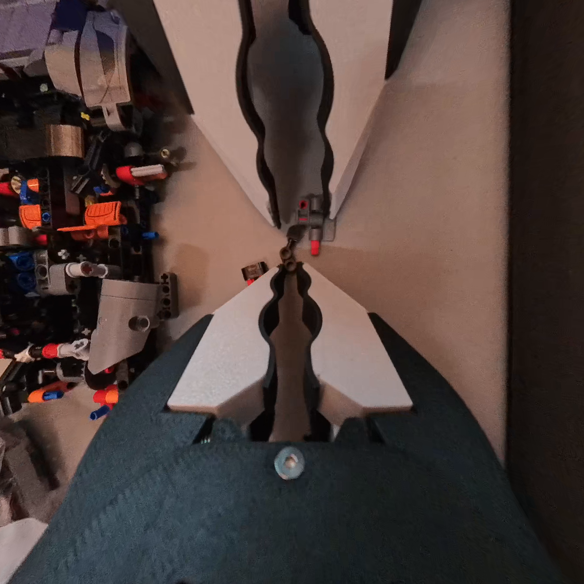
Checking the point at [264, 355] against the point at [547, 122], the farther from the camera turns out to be the point at [547, 122].
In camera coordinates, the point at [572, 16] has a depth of 118mm.
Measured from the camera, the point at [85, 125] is 131mm away.
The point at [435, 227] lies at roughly 145mm from the camera.
